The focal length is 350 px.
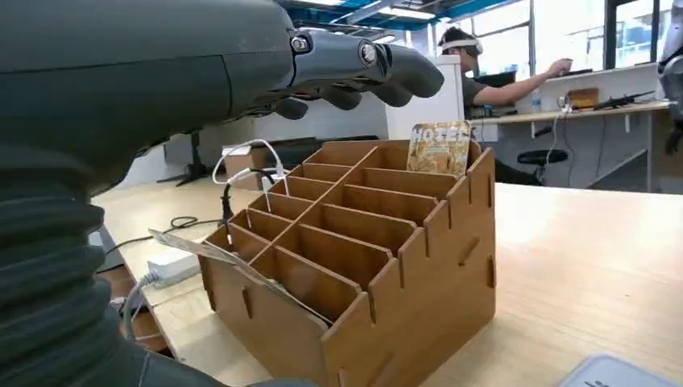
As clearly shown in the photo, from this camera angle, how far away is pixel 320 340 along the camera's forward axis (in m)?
0.162

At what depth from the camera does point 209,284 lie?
1.045 feet

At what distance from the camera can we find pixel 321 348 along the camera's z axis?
162 millimetres

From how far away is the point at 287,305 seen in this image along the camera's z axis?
193mm

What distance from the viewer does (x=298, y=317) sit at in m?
0.184
